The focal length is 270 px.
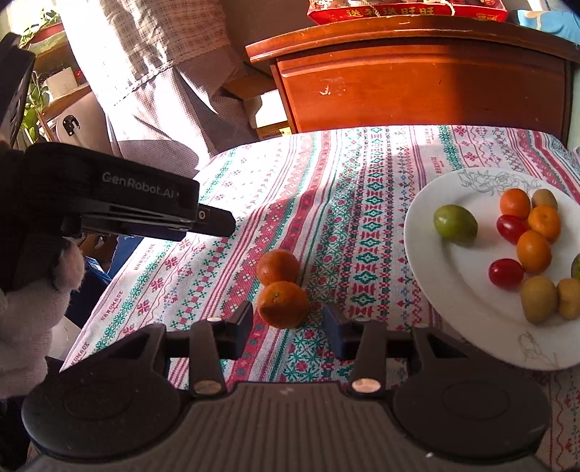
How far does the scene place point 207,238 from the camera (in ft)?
0.886

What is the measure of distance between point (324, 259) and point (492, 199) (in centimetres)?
16.7

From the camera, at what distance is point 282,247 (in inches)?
9.03

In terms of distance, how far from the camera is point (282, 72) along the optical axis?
332mm

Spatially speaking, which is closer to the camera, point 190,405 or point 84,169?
point 190,405

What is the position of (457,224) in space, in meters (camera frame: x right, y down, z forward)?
(0.119, -0.014, 0.160)

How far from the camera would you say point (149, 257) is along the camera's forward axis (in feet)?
0.920

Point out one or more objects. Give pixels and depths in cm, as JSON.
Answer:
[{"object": "checked curtain", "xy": [156, 73], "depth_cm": 42.2}, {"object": "white plate", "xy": [428, 250], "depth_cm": 16.9}]

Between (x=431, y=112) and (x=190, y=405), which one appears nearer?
(x=190, y=405)

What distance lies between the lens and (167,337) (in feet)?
0.273

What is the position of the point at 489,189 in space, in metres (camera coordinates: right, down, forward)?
(0.190, -0.051, 0.195)

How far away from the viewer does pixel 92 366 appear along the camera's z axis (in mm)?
54

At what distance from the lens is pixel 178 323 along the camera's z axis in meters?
0.202

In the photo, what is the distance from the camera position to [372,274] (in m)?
0.184

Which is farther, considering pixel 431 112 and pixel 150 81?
pixel 150 81

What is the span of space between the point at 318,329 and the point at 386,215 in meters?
0.117

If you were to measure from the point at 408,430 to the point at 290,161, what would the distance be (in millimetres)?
340

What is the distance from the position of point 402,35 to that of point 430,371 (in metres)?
0.338
